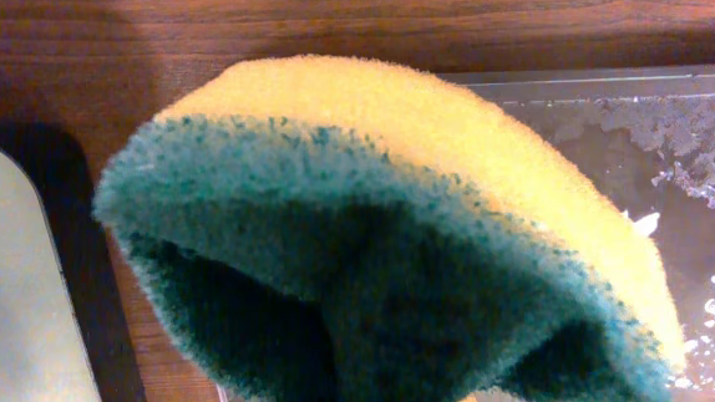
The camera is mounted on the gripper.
what's the real distance the surface at (5, 263) to the surface at (97, 365) -> The distance separating the surface at (5, 263) and the surface at (97, 365) is roughly 0.075 m.
What's the 3D distance the surface at (74, 127) to the surface at (130, 341)? -> The vector from the surface at (74, 127) to the surface at (130, 341) has a length of 0.119 m.
What's the depth to the surface at (130, 341)? -> Judging by eye, the surface at (130, 341) is 0.225 m from the camera.
Which is farther out, the surface at (36, 154) or the surface at (5, 263)? -> Of the surface at (36, 154) and the surface at (5, 263), the one sitting further away is the surface at (5, 263).
